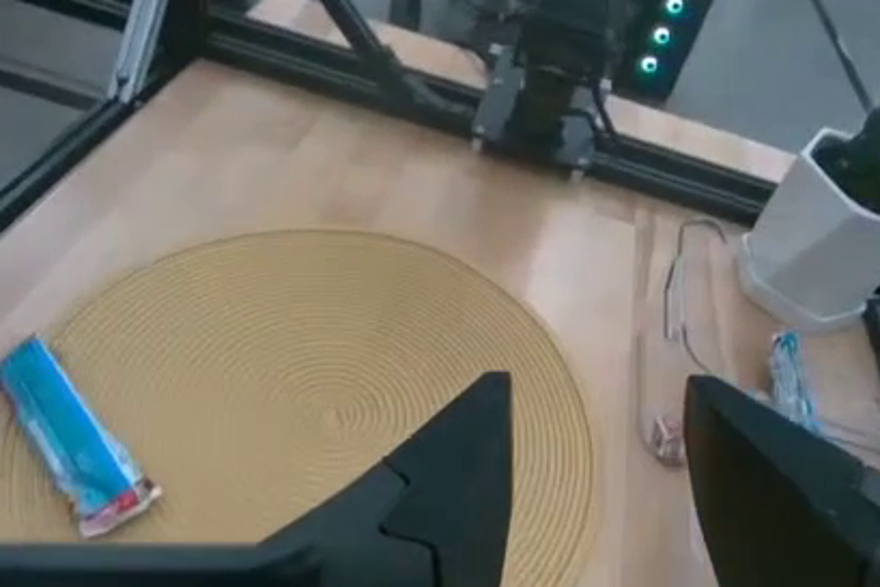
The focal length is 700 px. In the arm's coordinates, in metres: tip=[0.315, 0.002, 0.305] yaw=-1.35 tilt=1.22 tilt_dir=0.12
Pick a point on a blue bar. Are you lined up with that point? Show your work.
Blue bar: pixel (69, 428)
Spot straight below the gripper: below the picture
Offset right in the picture ~ -0.201 m
Offset up in the picture ~ 0.174 m
Picture right, in the arm's axes = (cos(yaw), sin(yaw)) = (cos(-1.35), sin(-1.35)) = (0.219, -0.976)
Picture up, in the arm's axes = (-sin(yaw), cos(yaw)) = (0.976, 0.219)
Move = offset right * picture right + offset up * picture up = -0.201 * (0.219, -0.976) + 0.174 * (0.976, 0.219) = (0.126, 0.234) m
Goal = tip + move = (0.315, 0.002) + (0.126, 0.234) = (0.441, 0.236) m
Length of the move = sqrt(0.126**2 + 0.234**2) = 0.266 m
Lined up (within 0.02 m)? 0.266 >= 0.02, so no
